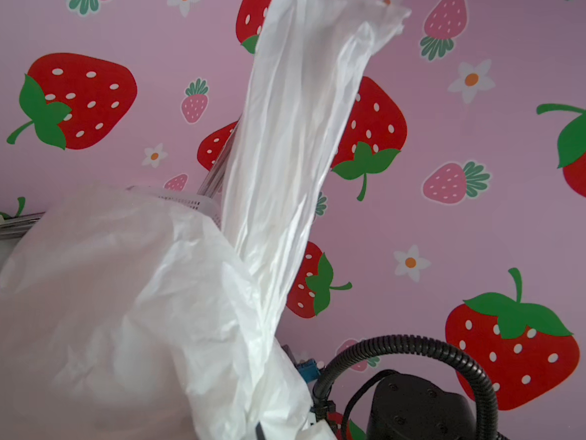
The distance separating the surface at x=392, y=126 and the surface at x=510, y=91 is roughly 0.174 metres.
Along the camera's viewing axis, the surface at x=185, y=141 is 0.756 metres out.
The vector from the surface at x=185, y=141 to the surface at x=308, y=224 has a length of 0.707 metres.
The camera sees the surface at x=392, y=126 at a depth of 0.685 metres.
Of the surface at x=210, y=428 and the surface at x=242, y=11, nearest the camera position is the surface at x=210, y=428.
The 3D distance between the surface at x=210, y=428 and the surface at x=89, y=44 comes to 0.588 metres.
